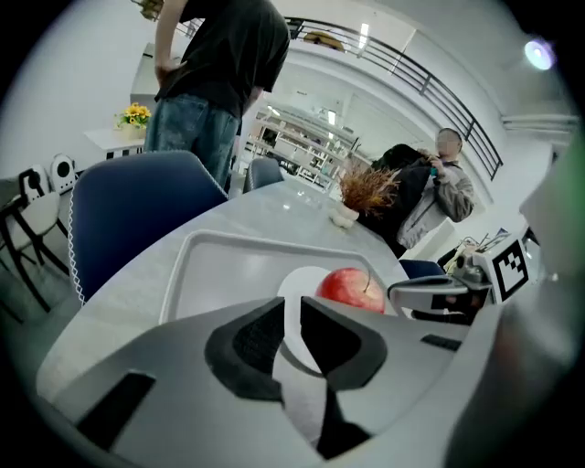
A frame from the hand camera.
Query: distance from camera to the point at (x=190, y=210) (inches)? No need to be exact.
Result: 11 in
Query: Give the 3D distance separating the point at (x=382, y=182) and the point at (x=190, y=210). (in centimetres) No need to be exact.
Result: 56 cm
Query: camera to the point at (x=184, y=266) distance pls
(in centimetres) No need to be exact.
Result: 13 cm
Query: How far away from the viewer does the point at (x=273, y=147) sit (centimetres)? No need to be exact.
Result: 221 cm
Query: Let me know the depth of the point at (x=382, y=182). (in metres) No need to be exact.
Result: 0.39 m
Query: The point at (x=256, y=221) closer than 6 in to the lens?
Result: No
